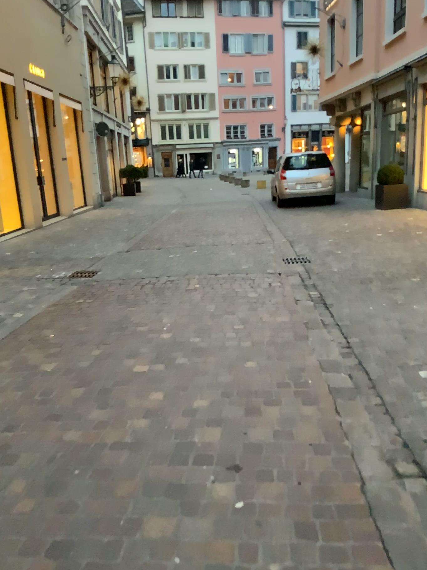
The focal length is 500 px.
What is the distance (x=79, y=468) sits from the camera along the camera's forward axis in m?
2.23

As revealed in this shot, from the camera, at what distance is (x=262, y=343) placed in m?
3.69

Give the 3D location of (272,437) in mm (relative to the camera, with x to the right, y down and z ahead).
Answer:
(284, 740, 2412)

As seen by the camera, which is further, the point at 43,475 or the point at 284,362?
the point at 284,362

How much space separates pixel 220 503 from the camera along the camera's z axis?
77.1 inches

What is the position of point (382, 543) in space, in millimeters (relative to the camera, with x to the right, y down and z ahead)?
(587, 896, 1729)

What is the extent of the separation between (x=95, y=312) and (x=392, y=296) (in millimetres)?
2799

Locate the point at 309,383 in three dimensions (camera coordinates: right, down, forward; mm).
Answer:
(578, 592, 2984)

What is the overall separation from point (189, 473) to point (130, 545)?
0.46 metres

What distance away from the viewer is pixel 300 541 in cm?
175

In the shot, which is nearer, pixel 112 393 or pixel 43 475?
pixel 43 475

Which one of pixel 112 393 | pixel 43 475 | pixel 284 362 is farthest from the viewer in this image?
pixel 284 362

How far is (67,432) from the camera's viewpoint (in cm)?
254

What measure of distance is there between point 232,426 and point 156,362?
40.4 inches

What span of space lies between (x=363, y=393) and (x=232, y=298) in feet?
7.25

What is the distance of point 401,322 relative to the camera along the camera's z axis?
3972 millimetres

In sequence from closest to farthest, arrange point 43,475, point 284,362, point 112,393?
1. point 43,475
2. point 112,393
3. point 284,362

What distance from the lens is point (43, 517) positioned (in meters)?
1.92

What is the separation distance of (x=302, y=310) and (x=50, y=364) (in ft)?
7.17

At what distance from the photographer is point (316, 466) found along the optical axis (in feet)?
7.13

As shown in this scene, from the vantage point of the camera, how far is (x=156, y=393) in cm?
295

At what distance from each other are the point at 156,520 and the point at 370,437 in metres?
1.10
